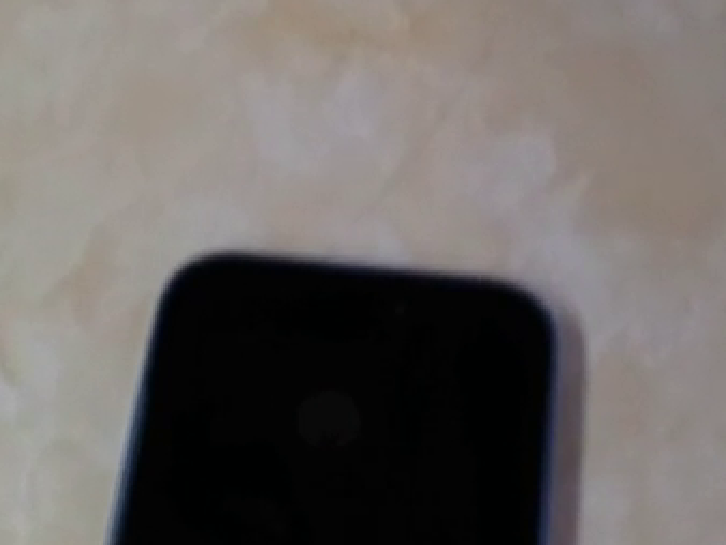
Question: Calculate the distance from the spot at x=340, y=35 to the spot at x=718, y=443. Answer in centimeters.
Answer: 11.4

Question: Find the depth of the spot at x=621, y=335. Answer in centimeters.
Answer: 20.0

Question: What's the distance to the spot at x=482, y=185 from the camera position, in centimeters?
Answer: 21.4

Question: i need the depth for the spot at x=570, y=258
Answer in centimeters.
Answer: 20.7

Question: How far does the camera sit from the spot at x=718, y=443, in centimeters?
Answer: 19.0

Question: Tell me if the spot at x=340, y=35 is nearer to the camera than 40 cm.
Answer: Yep.

